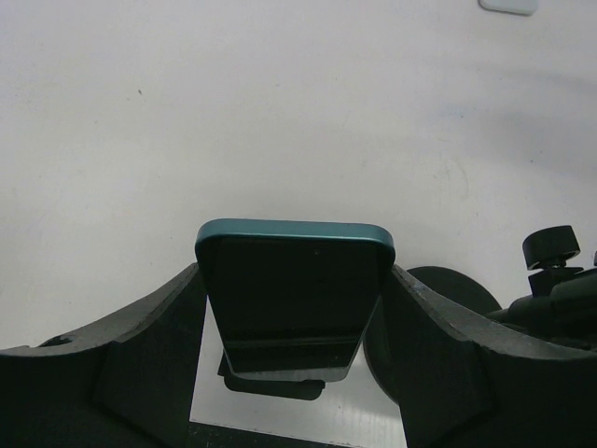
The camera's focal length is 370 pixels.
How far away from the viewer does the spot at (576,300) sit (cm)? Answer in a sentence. The spot at (576,300) is at a depth of 13 centimetres.
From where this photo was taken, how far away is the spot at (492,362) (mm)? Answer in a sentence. The spot at (492,362) is at a depth of 64 millimetres.
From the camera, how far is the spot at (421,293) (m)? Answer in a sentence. In this image, the depth of the spot at (421,293) is roughly 0.11 metres.
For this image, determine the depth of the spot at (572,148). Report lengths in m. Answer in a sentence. The spot at (572,148) sits 0.35 metres from the camera.
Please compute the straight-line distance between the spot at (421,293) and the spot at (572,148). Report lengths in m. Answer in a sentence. The distance of the spot at (421,293) from the spot at (572,148) is about 0.35 metres.
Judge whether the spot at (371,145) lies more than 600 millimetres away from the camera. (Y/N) N
